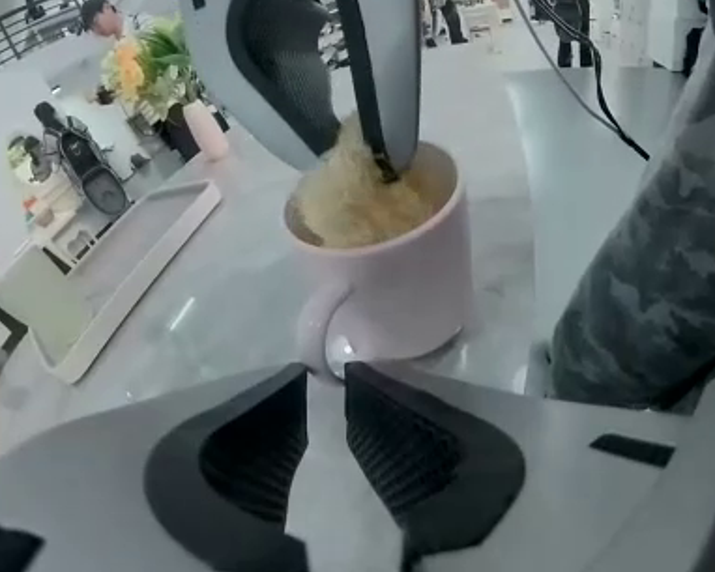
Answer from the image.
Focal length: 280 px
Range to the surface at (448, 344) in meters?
0.160 meters
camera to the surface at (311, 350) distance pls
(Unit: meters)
0.103 meters
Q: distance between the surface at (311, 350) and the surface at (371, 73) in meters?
0.096 meters
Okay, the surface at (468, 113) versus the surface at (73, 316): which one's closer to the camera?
the surface at (73, 316)
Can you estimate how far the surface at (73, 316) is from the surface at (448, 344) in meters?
0.366 meters
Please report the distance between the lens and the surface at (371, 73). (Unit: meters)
0.071 meters
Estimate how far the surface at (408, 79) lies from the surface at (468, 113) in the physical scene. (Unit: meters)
0.319 meters
